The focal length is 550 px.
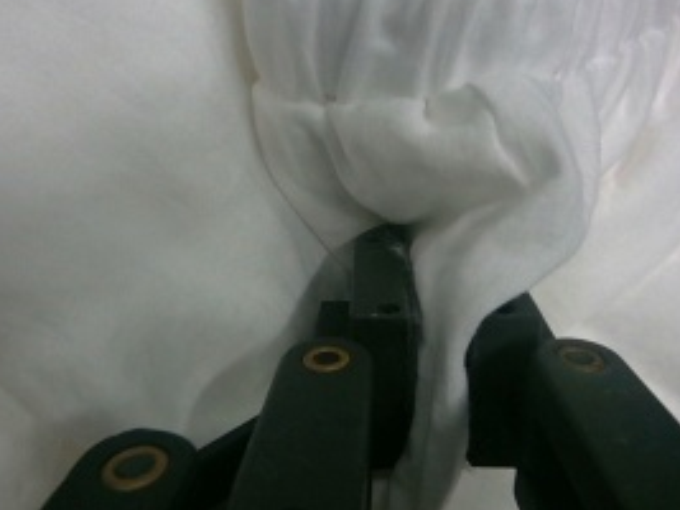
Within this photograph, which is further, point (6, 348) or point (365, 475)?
point (6, 348)

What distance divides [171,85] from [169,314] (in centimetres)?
4.4

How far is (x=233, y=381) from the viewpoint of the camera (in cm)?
10.1

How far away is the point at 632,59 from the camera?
0.12 m

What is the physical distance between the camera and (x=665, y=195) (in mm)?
137

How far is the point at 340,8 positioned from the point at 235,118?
0.03m

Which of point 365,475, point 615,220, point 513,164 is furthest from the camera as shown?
point 615,220

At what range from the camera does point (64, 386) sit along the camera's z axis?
0.10 meters

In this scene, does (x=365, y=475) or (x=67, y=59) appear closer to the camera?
(x=365, y=475)

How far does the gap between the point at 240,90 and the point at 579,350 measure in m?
0.08

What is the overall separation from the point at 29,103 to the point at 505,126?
8.4 cm

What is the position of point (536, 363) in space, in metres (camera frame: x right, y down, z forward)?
(0.026, 0.014, 0.071)

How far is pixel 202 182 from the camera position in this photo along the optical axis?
0.11m

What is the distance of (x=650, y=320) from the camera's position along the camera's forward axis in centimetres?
14.2

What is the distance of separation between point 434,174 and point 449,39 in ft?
0.08

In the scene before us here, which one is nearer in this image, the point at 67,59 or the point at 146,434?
the point at 146,434

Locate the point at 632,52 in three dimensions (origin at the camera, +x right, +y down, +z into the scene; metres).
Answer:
(0.066, -0.045, 0.120)

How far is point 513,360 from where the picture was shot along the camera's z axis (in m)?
0.08

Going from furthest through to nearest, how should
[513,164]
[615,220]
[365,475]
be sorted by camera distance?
[615,220] > [513,164] > [365,475]

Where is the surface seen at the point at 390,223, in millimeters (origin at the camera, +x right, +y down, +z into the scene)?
(10, -6, 110)

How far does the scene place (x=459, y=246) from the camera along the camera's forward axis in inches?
3.60

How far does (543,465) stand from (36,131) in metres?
0.10

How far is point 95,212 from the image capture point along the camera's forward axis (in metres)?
0.10
